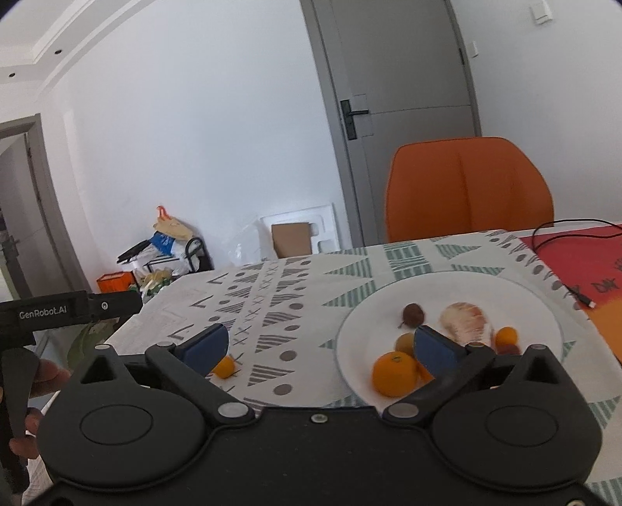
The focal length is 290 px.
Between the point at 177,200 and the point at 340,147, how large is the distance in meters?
1.155

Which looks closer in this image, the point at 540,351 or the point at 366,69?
the point at 540,351

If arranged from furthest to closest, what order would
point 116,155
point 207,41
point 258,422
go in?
point 116,155, point 207,41, point 258,422

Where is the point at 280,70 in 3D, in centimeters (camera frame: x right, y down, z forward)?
(-22.6, -107.9, 141.8)

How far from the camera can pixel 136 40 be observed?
1.341 metres

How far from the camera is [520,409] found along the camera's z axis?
48mm

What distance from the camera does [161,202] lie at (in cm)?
183.8

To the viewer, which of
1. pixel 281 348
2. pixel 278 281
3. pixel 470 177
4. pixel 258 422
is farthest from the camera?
pixel 470 177

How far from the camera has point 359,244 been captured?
1.787 m

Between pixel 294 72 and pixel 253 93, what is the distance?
0.274 meters

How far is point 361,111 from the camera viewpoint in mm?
1469

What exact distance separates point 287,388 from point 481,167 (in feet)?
2.372

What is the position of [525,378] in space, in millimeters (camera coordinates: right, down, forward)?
(59, 34, 62)

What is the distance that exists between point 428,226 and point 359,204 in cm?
103.3

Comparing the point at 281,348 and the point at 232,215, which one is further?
the point at 232,215

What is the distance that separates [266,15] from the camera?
126.3cm

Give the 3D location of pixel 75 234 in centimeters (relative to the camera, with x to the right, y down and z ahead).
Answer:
(-217.9, -20.4, 190.1)

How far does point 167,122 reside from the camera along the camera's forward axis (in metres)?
1.601

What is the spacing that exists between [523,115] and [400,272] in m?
1.106

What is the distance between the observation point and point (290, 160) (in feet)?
5.374

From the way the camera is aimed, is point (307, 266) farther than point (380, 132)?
No

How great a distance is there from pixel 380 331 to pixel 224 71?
1795 mm

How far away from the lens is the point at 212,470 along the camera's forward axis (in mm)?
38
